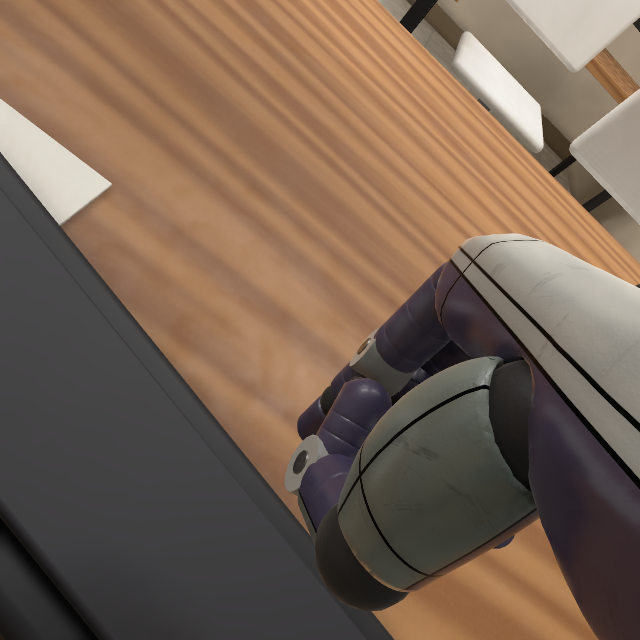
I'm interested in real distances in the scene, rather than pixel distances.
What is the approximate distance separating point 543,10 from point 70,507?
2.480 m

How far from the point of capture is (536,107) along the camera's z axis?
86.82 inches

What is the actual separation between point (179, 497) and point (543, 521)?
182mm

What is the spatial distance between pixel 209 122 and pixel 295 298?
16.8 cm

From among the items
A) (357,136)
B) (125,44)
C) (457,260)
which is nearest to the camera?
(457,260)

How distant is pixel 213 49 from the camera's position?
462 mm

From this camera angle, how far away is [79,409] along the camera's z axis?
0.211m

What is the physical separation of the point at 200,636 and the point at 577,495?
18.9 centimetres

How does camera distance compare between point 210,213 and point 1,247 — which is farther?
point 210,213

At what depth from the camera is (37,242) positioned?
0.773 feet

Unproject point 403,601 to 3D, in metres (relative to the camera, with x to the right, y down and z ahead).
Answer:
(0.049, 0.165, 0.291)

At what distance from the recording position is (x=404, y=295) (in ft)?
1.470

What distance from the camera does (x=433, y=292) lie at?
13.4 centimetres

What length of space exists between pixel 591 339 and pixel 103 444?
0.647ft

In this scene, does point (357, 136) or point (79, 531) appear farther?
point (357, 136)

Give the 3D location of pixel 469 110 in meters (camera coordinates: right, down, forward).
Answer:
(0.250, -0.351, 0.831)

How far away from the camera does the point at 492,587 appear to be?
0.338 meters

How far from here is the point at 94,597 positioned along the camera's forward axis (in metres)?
0.182

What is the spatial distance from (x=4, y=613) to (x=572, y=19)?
2536 mm

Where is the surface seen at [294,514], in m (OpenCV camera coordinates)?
(-0.014, 0.109, 0.278)

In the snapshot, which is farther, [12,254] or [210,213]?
[210,213]

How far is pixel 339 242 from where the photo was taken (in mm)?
429

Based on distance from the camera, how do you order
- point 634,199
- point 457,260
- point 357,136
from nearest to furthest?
1. point 457,260
2. point 357,136
3. point 634,199
